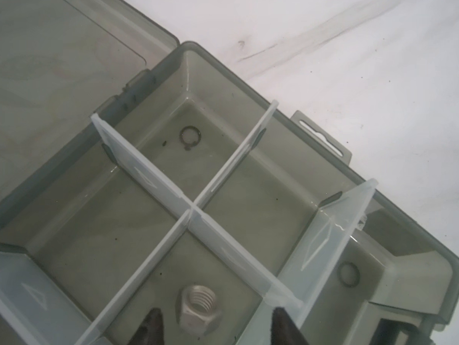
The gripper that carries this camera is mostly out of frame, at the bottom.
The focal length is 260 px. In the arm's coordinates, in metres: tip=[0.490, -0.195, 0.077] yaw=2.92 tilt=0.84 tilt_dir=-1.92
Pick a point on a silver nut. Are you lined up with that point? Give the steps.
Silver nut: at (197, 306)
Where the gripper would land if lowered vertically: (200, 308)
Gap right in the image ≈ -0.002 m
Gap up in the image ≈ 0.001 m
Image right, in the arm's axes = (cos(yaw), sin(yaw)) = (cos(2.92), sin(2.92)) = (-0.976, 0.220)
Image up, in the arm's axes = (-sin(yaw), cos(yaw)) = (-0.220, -0.976)
Move = gap right * image right + gap up * image up = -0.002 * (-0.976, 0.220) + 0.001 * (-0.220, -0.976) = (0.002, -0.001) m
New position = tip + move = (0.490, -0.195) + (0.002, -0.001) = (0.492, -0.196) m
Distance to move = sqrt(0.002^2 + (-0.001)^2) = 0.002 m
Lined up (within 0.02 m)? 0.002 < 0.02, so yes
